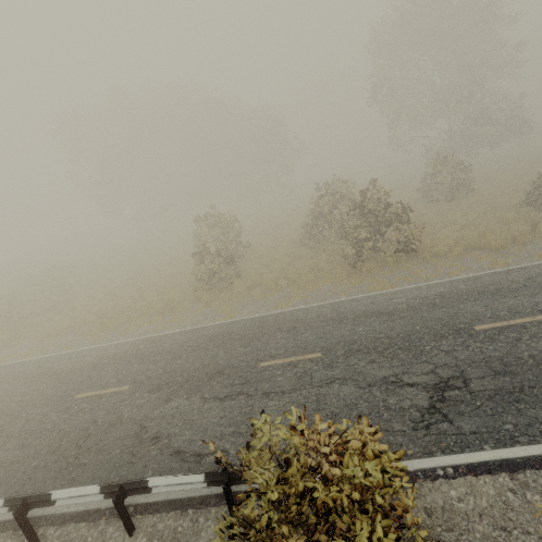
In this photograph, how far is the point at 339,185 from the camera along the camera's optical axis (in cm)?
2480

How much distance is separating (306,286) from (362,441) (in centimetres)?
1147

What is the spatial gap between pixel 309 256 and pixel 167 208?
29.7 m

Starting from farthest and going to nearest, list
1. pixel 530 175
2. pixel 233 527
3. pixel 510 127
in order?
1. pixel 510 127
2. pixel 530 175
3. pixel 233 527

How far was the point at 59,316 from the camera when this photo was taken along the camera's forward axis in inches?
803

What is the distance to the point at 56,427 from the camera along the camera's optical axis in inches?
388

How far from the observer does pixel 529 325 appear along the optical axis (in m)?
8.52

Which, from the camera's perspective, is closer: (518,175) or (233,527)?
(233,527)

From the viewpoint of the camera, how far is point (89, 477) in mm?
7891

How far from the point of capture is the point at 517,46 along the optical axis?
93.9ft

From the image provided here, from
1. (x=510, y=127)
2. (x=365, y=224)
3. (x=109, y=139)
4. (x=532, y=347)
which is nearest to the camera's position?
(x=532, y=347)

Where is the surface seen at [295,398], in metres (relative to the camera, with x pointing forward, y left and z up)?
(8.37, -0.59, -2.98)

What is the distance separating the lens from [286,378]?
9174 millimetres

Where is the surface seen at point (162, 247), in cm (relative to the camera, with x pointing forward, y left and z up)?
(3328, 1018, 232)

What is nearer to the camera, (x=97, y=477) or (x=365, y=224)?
(x=97, y=477)

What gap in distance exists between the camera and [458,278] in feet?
40.0

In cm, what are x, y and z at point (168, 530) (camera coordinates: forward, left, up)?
(642, 178, -451)

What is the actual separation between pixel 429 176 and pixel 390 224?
10660 millimetres

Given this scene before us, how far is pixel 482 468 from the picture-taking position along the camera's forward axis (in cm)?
579

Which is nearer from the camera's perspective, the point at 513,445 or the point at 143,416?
the point at 513,445

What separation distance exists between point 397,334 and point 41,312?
67.3 feet
